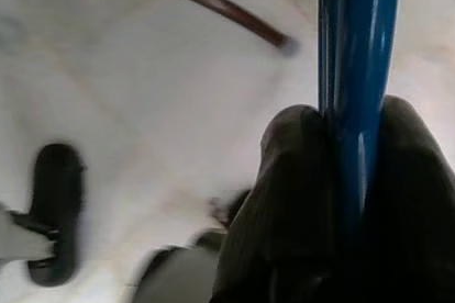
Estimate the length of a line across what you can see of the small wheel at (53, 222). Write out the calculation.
Real size ~ 19.0 cm
Opposite edges: (49, 285), (60, 143)
Size in the image = sqrt((60 - 49)**2 + (285 - 143)**2) = 142 px
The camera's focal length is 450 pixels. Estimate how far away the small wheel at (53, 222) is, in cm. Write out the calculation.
Distance from the camera = focal length * real size / size in the image = 450 * 19.0 / 142 = 60.2 cm
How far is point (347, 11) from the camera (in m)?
0.065
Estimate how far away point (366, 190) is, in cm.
6.6
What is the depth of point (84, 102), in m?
0.617
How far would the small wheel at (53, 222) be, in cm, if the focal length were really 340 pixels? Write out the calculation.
Distance from the camera = focal length * real size / size in the image = 340 * 19.0 / 142 = 45.5 cm
